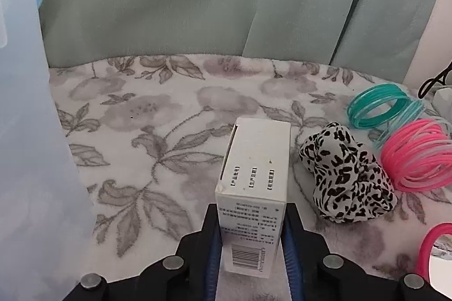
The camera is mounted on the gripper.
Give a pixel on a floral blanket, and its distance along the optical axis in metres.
(162, 121), 0.229 m

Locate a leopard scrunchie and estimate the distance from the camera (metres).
(347, 180), 0.137 m

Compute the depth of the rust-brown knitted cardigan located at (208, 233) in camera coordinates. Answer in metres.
I can't answer that: there isn't a rust-brown knitted cardigan in the photo.

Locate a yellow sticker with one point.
There isn't a yellow sticker in this view.

